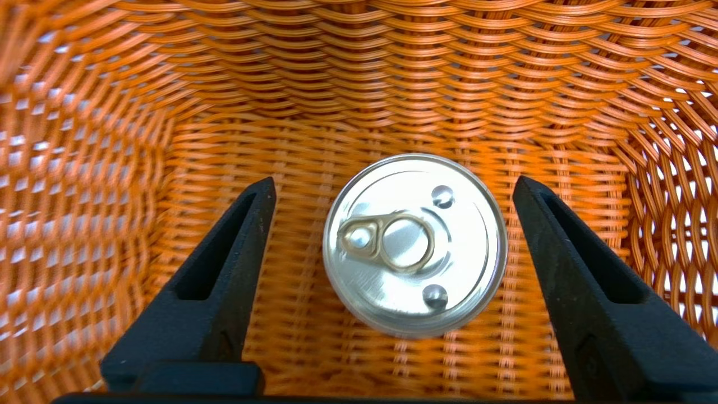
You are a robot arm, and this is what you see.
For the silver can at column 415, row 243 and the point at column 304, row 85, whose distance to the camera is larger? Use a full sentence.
Checking the silver can at column 415, row 243 against the point at column 304, row 85, the farther from the camera turns out to be the point at column 304, row 85.
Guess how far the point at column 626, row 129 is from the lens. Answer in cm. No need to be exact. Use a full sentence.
The camera is separated from the point at column 626, row 129 by 16 centimeters.
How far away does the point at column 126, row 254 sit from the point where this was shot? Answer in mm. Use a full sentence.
The camera is separated from the point at column 126, row 254 by 167 millimeters.
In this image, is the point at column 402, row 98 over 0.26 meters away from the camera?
No.
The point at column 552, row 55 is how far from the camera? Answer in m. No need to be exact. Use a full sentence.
The depth of the point at column 552, row 55 is 0.13 meters.
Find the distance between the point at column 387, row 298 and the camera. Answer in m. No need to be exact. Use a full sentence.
The camera is separated from the point at column 387, row 298 by 0.14 meters.
